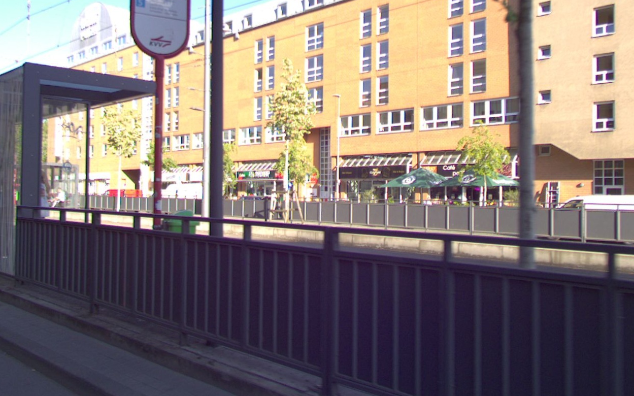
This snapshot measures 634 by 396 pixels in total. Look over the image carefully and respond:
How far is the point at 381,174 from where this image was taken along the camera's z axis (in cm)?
3945

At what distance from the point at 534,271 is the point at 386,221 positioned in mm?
6377

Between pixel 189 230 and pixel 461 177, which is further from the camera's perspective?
pixel 461 177

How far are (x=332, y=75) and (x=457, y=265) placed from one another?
34.1 metres

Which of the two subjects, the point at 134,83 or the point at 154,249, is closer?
the point at 134,83

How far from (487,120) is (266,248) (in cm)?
2535

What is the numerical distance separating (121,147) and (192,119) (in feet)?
101

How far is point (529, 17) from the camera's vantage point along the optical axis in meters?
2.82

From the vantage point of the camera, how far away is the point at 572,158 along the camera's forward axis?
31712mm

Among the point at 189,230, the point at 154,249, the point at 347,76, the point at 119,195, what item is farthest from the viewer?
the point at 347,76

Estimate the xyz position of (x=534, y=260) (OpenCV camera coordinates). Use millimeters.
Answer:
(4492, 1243, 10699)

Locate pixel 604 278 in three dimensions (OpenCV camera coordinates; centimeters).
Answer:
(520, 141, 940)

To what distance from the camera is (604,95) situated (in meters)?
29.4

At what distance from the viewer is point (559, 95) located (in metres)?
30.9

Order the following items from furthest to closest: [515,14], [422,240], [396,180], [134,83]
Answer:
1. [396,180]
2. [422,240]
3. [134,83]
4. [515,14]

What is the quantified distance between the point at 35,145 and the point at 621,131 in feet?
101

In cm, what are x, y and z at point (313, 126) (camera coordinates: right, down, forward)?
(-14, -249, 1814)

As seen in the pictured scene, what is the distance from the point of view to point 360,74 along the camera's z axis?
4133 cm

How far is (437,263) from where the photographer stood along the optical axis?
11.1 m

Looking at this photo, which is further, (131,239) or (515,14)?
(131,239)

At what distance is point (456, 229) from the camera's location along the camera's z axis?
14602 mm

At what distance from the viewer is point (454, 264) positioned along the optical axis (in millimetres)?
10923

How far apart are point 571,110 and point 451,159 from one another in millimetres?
8522
